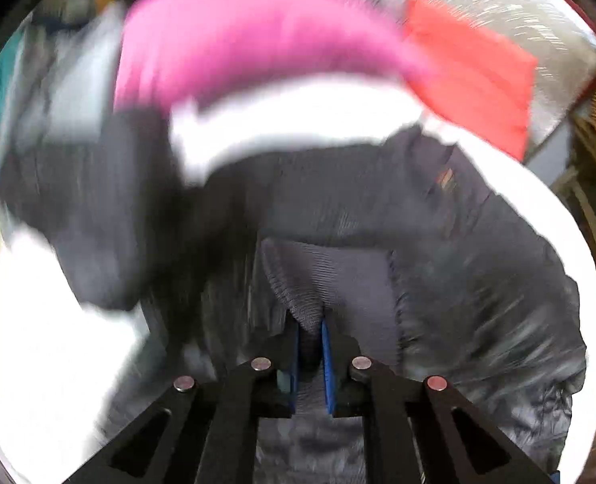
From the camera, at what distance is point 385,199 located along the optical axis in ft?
0.741

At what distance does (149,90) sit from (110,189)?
0.311ft

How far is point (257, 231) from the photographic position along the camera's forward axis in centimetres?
19.1

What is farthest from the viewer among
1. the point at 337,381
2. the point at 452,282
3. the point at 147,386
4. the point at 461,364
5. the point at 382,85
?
the point at 382,85

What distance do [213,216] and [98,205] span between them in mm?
91

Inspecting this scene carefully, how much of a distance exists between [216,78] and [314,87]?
148 millimetres

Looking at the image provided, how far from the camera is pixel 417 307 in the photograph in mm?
172

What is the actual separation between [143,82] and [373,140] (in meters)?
0.255

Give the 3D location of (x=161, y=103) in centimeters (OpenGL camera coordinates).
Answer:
(-11.7, 11.9, -16.2)

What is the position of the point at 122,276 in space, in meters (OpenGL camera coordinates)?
(-0.108, -0.019, -0.122)

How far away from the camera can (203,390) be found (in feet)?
0.207

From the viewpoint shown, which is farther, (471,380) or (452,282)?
(452,282)

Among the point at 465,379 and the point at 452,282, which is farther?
the point at 452,282

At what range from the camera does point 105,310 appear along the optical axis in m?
0.119

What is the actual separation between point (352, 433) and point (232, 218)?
7.12 inches

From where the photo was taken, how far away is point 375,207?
8.65 inches

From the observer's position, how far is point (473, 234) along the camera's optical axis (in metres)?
0.217

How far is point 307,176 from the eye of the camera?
23.0cm

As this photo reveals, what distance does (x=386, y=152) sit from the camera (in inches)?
10.19

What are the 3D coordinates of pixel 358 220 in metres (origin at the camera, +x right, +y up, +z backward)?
(0.052, 0.019, -0.210)

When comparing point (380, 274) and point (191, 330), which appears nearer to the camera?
point (191, 330)

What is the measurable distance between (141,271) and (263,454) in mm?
141

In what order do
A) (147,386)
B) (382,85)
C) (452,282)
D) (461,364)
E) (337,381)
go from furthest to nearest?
(382,85) > (452,282) > (461,364) > (147,386) > (337,381)
